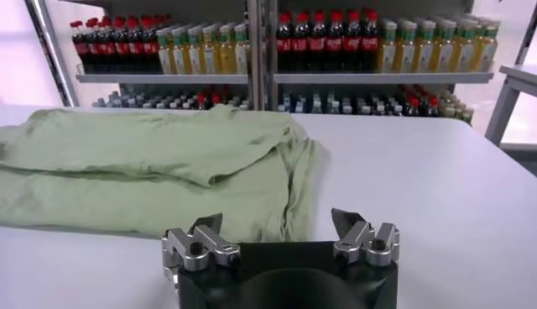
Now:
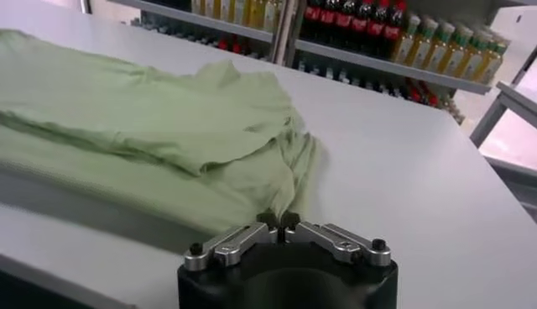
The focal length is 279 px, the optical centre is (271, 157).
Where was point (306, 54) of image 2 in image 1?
[288, 86]
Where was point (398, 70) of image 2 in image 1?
[387, 79]
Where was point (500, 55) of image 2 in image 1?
[493, 39]
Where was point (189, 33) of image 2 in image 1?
[167, 94]
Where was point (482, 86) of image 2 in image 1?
[483, 75]
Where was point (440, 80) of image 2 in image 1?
[435, 78]
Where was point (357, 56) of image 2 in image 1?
[341, 76]
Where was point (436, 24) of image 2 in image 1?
[415, 24]
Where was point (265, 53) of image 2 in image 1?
[246, 95]
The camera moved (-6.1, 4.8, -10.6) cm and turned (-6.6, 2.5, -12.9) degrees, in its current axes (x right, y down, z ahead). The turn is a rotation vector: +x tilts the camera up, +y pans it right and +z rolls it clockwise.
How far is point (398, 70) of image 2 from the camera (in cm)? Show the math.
Same point in image 1: (387, 79)
Lens distortion: small
Without the rotation = (387, 79) rotated by (6.6, -2.5, 12.9) degrees = (395, 73)
Disparity in x = 395 - 398 = -3 px, too small to triangulate
Estimated depth: about 123.8 cm
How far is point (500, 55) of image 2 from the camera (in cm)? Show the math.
Same point in image 1: (493, 39)
Lens distortion: small
Without the rotation = (493, 39) rotated by (6.6, -2.5, 12.9) degrees = (507, 58)
Disparity in x = 507 - 500 = 7 px, too small to triangulate
Estimated depth: about 115.7 cm
